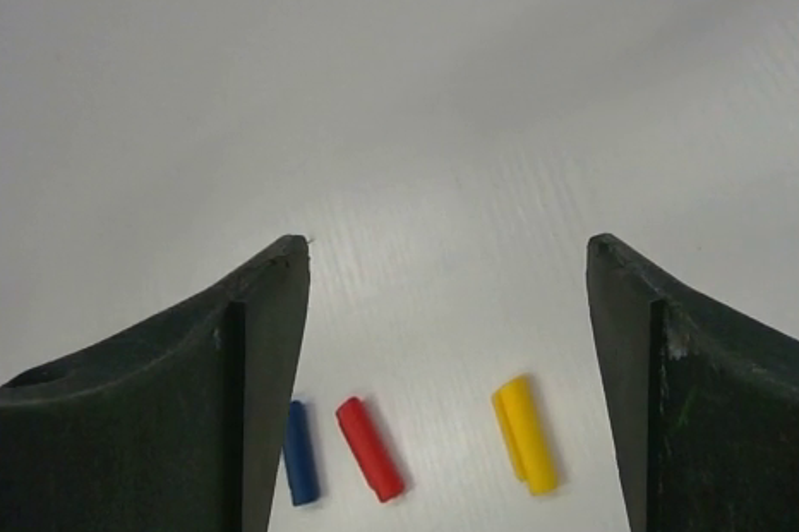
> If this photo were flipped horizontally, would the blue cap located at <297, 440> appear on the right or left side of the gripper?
Right.
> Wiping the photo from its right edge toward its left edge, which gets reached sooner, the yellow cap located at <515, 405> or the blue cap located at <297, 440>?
The yellow cap.
